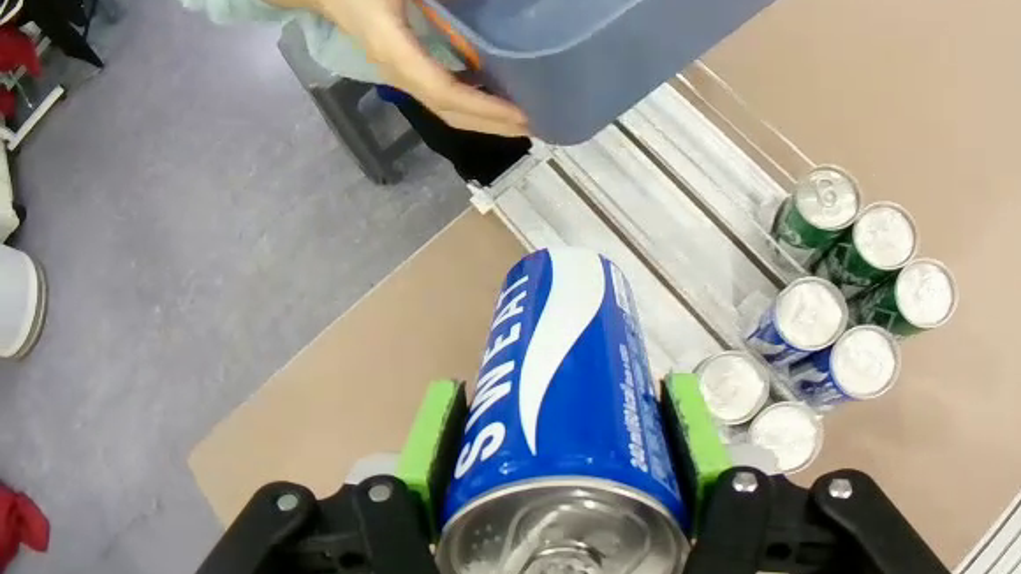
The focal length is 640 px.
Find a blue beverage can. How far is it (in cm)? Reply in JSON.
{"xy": [565, 513], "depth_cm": 10.1}
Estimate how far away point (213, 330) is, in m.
1.572
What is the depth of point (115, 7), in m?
2.143
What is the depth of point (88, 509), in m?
1.407
